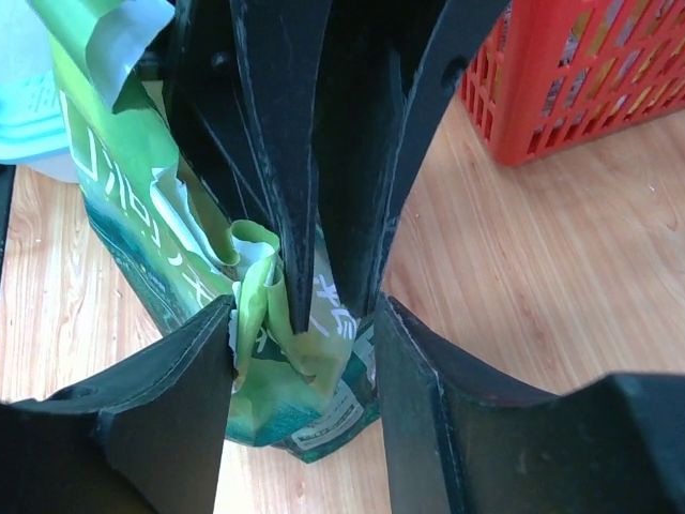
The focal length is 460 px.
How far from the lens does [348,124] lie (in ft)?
0.441

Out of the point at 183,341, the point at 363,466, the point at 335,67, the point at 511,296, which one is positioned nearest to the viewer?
the point at 183,341

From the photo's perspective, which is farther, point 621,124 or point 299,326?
point 621,124

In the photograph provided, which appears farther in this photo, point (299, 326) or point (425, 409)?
point (299, 326)

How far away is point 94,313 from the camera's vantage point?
381 mm

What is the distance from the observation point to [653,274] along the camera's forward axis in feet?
1.091

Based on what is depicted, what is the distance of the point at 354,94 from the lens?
0.426 ft

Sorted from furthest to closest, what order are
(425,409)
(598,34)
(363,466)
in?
(363,466)
(598,34)
(425,409)

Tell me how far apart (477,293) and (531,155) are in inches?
4.49

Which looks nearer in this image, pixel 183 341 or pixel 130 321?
pixel 183 341

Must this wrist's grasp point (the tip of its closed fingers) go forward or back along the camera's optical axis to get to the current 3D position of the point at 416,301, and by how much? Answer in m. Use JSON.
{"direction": "forward", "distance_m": 0.199}

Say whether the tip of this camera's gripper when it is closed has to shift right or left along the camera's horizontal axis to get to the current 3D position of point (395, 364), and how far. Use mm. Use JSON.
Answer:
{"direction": "right", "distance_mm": 31}

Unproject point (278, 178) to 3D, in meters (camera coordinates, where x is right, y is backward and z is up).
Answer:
(-0.015, -0.108, 0.019)

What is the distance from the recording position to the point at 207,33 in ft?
0.344

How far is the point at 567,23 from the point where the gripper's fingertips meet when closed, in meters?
0.200

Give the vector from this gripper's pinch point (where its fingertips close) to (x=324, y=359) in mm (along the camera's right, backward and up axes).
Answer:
(12, -20, -20)

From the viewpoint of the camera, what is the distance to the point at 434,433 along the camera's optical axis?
7.5 cm

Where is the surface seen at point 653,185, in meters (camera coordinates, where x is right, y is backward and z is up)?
(0.229, -0.358, 0.053)

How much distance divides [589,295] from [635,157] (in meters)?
0.120

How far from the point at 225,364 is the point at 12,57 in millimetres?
423

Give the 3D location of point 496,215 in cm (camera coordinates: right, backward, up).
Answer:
(11.8, -36.6, 3.2)

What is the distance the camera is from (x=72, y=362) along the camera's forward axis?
0.366 m

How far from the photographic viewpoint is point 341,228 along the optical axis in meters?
0.147

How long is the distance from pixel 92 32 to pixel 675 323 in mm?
363

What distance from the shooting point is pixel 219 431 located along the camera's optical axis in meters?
0.119

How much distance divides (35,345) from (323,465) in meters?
0.270

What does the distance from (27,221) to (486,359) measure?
1.445ft
